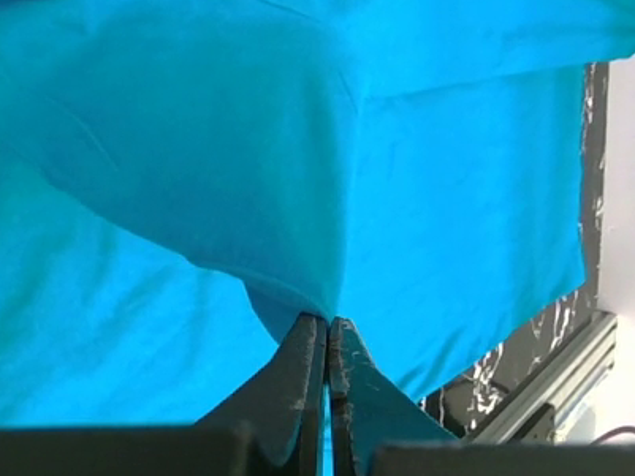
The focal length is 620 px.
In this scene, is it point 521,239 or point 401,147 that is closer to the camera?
point 401,147

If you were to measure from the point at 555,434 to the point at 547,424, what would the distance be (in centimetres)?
2.9

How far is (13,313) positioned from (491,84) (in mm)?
367

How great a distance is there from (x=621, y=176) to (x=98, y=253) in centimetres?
65.3

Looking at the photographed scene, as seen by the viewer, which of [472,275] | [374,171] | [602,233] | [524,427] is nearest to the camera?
[374,171]

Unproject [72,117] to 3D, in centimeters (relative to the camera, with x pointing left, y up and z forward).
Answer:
(8.1, 4.0, 20.6)

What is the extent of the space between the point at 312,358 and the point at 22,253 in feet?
0.554

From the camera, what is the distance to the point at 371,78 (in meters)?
0.355

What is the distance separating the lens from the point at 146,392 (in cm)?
28.5

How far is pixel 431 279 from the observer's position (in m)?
0.449

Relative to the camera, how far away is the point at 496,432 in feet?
1.896

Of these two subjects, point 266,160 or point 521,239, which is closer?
point 266,160

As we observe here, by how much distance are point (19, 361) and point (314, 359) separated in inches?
6.97

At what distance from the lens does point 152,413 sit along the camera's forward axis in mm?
289

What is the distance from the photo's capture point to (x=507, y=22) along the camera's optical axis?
1.451 feet

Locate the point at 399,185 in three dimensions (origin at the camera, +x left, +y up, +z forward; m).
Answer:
(-0.054, 0.034, 0.403)

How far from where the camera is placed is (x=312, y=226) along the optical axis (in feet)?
0.562

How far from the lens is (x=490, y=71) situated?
44.6 cm

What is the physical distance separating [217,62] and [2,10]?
72 mm

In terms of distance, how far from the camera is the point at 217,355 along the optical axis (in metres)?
0.312

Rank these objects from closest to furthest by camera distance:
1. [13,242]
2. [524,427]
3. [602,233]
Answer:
1. [13,242]
2. [524,427]
3. [602,233]

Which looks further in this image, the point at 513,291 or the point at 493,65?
the point at 513,291

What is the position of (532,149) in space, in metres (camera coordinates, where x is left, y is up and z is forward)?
(-0.189, 0.078, 0.536)
